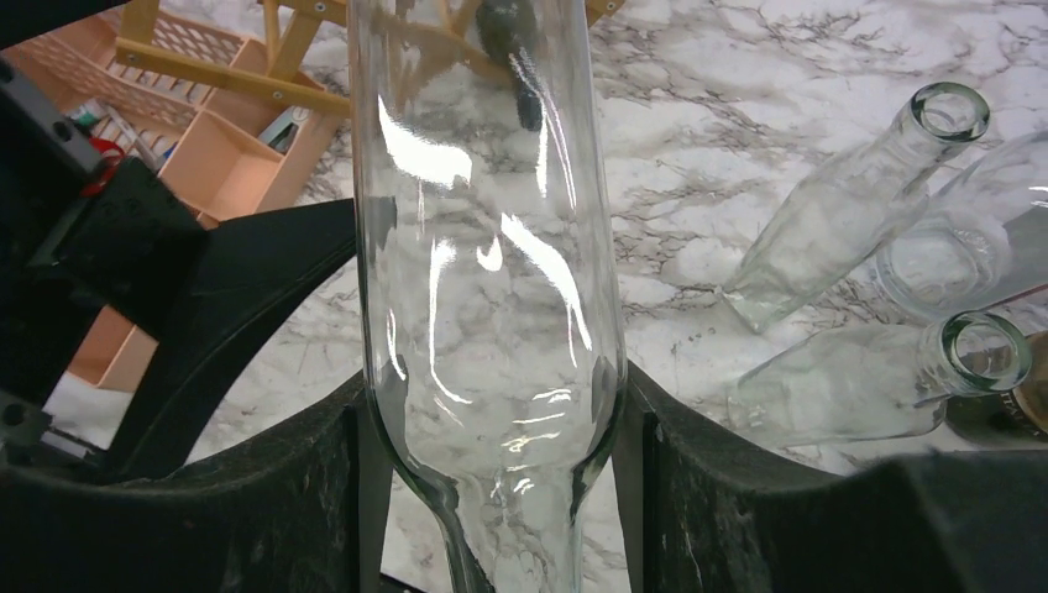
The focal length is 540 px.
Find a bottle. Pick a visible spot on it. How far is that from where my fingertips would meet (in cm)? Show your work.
Where the fingertips would meet: at (508, 368), depth ≈ 14.9 cm
Bottle: at (857, 203), depth ≈ 26.8 cm
Ahead = object depth − fingertip depth = 26.8 − 14.9 = 11.9 cm
Right of the fingertips ≈ 17.2 cm
Down from the fingertips ≈ -6.8 cm
Distance = √(ahead² + right² + down²) = √(11.9² + 17.2² + (-6.8)²) = 22.0 cm
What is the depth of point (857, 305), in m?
0.445
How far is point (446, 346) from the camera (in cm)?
11.5
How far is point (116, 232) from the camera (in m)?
0.173
